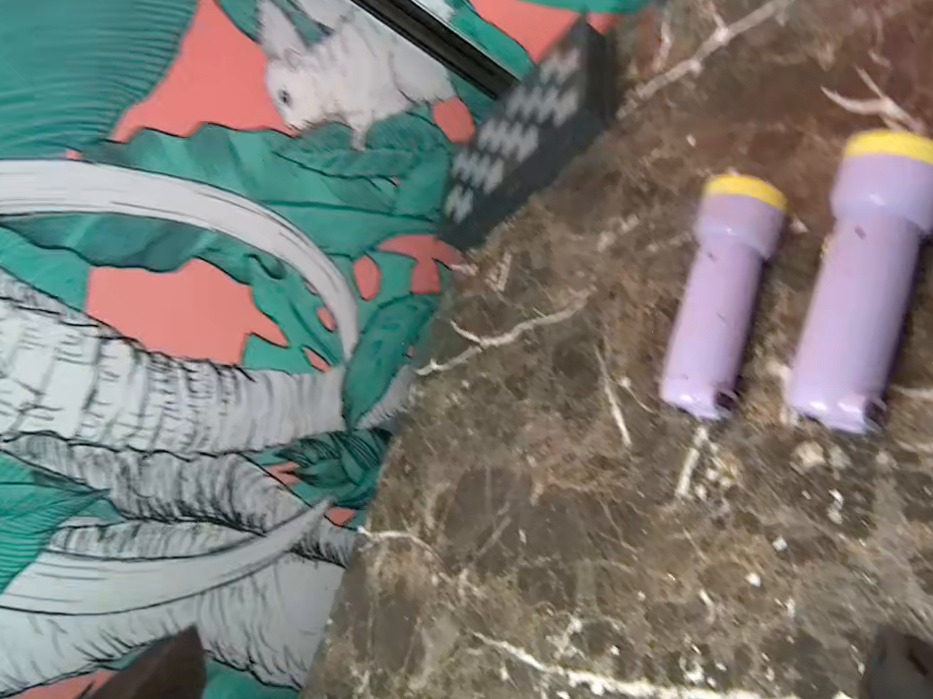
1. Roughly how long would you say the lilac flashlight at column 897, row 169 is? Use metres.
0.122 m
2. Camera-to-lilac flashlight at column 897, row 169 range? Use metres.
0.285 m
